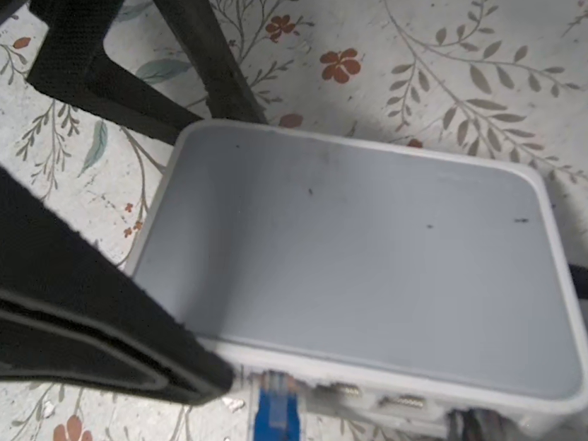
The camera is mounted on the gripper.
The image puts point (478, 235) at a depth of 122 mm.
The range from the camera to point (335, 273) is 111 mm.
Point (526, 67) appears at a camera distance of 174 mm.
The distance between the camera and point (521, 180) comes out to 136 mm.
